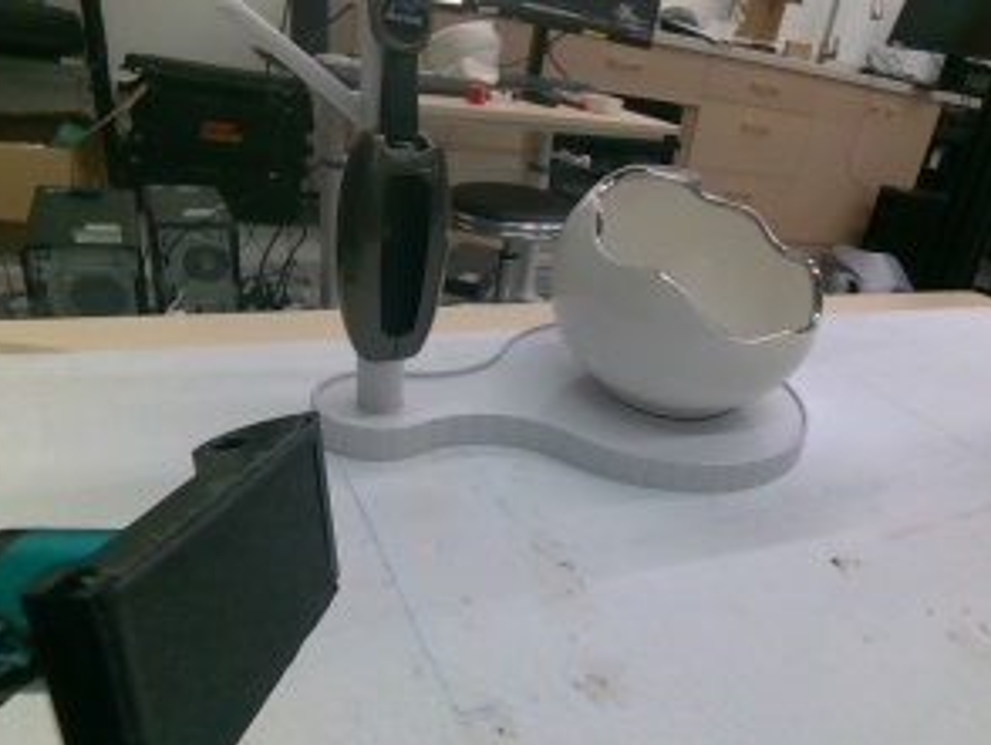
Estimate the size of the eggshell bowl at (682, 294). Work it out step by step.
Physical span ≈ 12.3 cm
Edge pixels: (574, 214), (780, 383)
Apparent span = √((780 - 574)² + (383 - 214)²) = 266 px
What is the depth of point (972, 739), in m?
0.23
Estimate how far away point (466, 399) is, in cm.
34.0
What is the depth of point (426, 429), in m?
0.32
